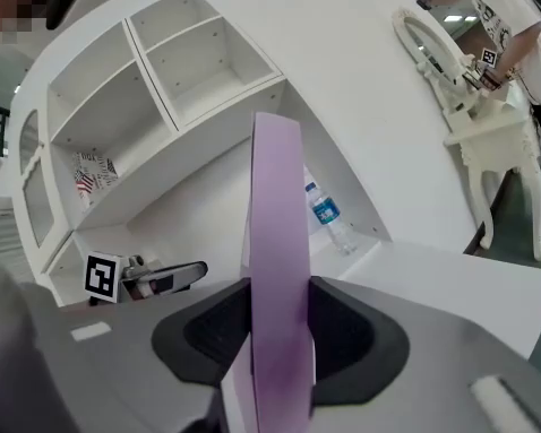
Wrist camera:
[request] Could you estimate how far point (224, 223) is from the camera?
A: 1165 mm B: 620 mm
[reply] B: 620 mm
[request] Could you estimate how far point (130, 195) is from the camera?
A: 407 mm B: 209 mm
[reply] A: 407 mm
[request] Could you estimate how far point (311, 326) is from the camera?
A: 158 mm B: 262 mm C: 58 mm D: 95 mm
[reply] D: 95 mm
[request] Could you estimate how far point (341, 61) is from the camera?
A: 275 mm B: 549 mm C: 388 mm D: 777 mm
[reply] B: 549 mm
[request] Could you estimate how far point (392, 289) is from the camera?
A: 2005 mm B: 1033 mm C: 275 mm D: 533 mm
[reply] C: 275 mm
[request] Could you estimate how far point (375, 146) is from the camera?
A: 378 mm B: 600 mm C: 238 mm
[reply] B: 600 mm
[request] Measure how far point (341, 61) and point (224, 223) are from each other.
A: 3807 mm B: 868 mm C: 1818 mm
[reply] B: 868 mm
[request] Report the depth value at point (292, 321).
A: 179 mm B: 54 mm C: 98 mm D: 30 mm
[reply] C: 98 mm
